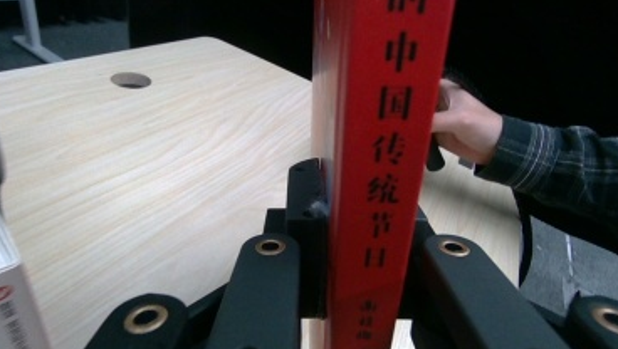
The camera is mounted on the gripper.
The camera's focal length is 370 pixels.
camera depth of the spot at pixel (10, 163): 31.3 centimetres
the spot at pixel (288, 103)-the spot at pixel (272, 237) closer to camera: the spot at pixel (272, 237)
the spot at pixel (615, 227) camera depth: 38.7 centimetres
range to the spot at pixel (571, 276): 143.0 centimetres
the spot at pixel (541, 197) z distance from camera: 40.0 centimetres
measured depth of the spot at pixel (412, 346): 27.5 centimetres
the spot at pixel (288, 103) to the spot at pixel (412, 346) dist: 37.2 centimetres
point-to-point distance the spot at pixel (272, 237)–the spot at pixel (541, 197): 41.6 centimetres
